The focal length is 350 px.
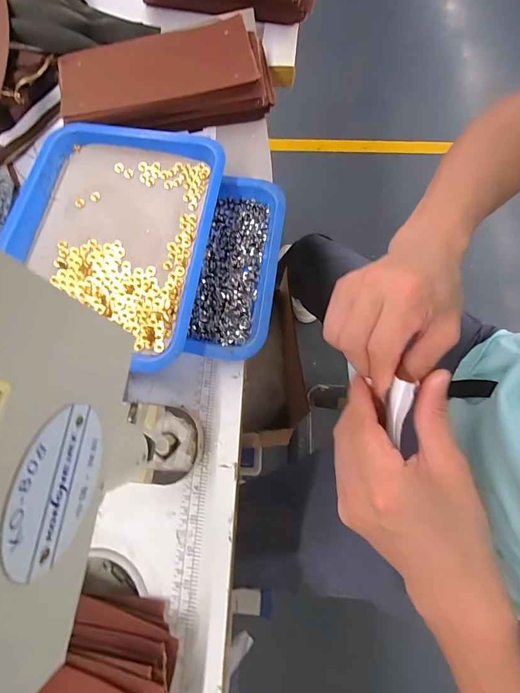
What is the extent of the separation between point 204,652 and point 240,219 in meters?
0.426

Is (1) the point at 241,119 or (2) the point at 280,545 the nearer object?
(1) the point at 241,119

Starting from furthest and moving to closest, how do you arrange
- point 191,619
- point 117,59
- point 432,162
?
point 432,162 > point 117,59 > point 191,619

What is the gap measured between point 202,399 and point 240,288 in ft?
0.426

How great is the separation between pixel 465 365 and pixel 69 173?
0.568 m

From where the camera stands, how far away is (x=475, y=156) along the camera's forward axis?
0.297 meters

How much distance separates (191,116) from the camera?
0.427 m

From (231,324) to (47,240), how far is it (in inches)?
9.20

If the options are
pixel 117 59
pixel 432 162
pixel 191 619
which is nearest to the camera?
pixel 191 619

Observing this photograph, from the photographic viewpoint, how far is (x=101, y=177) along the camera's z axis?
0.406 meters

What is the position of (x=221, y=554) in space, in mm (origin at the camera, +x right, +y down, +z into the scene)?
(-37, 190, 361)

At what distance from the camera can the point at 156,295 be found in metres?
0.375

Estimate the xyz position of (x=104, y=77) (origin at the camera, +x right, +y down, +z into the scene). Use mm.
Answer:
(-192, -334, 389)

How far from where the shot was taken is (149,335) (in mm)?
365

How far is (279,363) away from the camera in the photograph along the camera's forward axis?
0.872 meters

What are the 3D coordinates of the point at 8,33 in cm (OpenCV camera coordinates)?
(-34.0, -42.3, 41.2)

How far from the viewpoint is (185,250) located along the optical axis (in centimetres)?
38.5

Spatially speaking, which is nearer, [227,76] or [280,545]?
[227,76]

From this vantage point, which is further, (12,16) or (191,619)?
(12,16)

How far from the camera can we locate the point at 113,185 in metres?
0.405

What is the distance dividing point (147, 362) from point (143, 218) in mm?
180

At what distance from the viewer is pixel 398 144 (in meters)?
1.207

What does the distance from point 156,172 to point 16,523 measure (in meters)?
0.402
